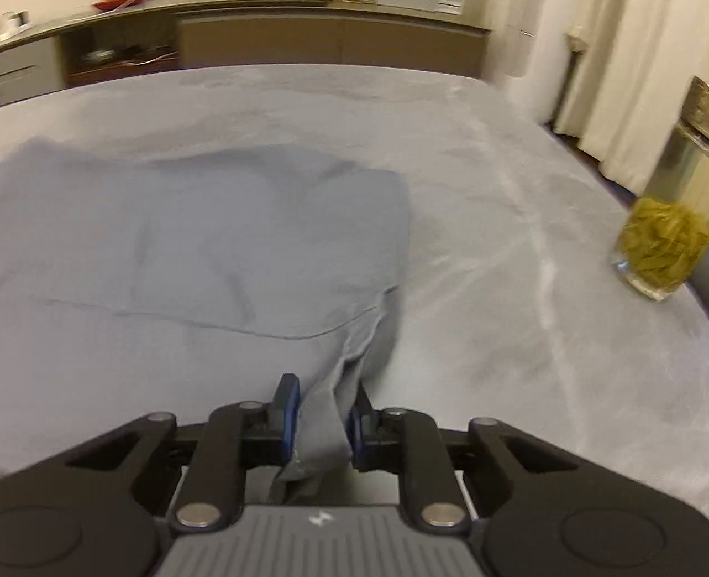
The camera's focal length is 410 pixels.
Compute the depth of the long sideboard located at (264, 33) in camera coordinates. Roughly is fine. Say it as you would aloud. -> One hundred twenty-five centimetres.
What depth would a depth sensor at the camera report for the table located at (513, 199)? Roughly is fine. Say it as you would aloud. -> Twenty-nine centimetres.
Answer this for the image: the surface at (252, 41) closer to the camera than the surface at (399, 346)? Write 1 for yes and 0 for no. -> 0
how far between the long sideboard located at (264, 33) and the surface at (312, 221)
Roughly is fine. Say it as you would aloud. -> One hundred forty centimetres.
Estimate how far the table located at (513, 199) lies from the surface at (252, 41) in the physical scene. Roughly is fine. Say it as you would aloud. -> One hundred thirty-seven centimetres.
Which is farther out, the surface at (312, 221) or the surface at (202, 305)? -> The surface at (312, 221).
